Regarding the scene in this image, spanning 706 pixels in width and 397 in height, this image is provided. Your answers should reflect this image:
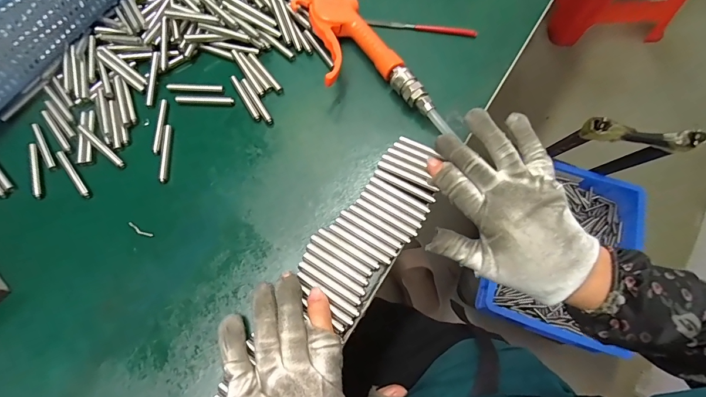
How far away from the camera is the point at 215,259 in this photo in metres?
0.308

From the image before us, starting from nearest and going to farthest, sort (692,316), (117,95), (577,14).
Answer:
1. (692,316)
2. (117,95)
3. (577,14)

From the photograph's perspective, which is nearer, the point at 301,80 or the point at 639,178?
the point at 301,80

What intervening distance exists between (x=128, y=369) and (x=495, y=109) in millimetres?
1436

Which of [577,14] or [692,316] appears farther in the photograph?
[577,14]

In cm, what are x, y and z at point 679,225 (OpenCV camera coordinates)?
(109.4, 8.9, 121.1)

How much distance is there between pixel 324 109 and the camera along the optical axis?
359mm

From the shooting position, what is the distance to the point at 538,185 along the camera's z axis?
280 mm

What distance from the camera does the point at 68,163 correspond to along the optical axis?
343 millimetres

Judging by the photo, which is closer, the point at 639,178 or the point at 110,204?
the point at 110,204

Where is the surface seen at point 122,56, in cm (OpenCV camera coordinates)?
(-24.1, -14.9, 37.4)

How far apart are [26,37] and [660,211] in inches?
65.72

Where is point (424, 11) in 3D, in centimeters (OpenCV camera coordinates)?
(9.2, -24.0, 45.6)

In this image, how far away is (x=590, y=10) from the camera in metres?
1.245

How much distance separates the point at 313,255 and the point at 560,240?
0.190 meters

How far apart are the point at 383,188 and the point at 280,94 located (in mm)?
147

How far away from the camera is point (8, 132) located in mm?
358

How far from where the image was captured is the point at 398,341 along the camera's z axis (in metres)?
0.459

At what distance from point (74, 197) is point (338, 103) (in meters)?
0.262

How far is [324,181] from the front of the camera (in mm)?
329

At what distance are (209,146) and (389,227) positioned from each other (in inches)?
7.47

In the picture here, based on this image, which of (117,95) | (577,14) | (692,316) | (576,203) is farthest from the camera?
(577,14)

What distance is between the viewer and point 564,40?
1.345 m
